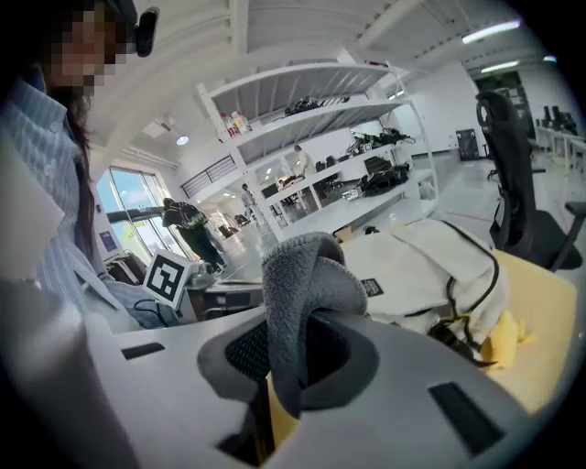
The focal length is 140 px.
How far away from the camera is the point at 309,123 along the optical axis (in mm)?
937

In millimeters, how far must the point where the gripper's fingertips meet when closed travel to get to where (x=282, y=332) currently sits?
35

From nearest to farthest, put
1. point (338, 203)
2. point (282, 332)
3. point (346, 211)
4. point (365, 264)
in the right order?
point (282, 332), point (365, 264), point (346, 211), point (338, 203)

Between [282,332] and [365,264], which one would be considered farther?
[365,264]

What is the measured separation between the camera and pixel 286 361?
0.070 m

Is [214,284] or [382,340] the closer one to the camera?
[382,340]

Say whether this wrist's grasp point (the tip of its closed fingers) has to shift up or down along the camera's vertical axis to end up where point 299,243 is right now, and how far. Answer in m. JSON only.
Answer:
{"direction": "up", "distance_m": 0.050}

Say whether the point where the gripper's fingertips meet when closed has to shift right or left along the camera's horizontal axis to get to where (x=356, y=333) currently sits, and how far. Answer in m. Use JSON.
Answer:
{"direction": "right", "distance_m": 0.039}

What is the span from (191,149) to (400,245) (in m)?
7.587

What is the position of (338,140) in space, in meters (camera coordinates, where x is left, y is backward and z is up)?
(-1.398, -3.568, 2.937)

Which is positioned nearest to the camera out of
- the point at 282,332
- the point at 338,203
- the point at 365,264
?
the point at 282,332

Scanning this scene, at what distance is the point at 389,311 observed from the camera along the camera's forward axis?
0.525ft

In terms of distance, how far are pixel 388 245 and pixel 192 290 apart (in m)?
0.392

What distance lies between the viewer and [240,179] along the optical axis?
581.8 centimetres

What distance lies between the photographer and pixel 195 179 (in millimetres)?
5495

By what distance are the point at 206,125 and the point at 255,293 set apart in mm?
7485

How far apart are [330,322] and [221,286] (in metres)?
0.179

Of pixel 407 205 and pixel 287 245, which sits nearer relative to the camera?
pixel 287 245

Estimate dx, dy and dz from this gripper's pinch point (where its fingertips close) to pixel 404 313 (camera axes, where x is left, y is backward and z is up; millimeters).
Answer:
(-165, -42, -54)

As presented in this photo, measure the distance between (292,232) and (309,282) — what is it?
1.174 m

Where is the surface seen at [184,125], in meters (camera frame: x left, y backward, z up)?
(4.341, -3.806, 4.516)

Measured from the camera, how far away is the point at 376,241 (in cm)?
32.8

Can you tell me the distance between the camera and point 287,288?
2.92 inches

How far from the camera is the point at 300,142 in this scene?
132.0 cm

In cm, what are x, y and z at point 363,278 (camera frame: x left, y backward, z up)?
(-13.3, -23.7, -7.7)

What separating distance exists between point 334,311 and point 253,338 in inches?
2.09

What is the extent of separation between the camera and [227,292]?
0.569 feet
